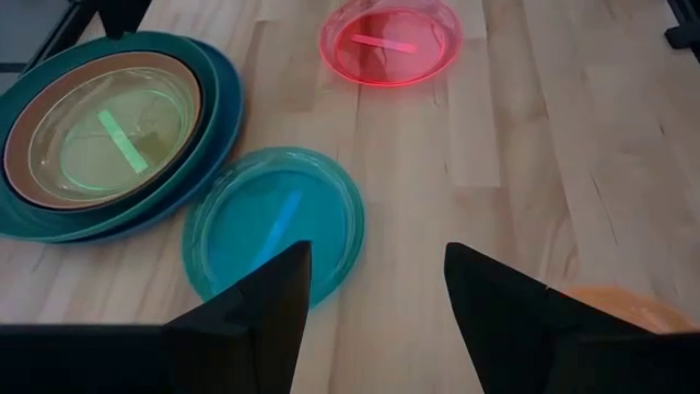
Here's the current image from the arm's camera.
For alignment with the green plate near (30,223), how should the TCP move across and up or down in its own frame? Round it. Left by 29 cm; down by 7 cm.
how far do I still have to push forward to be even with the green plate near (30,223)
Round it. ~18 cm.
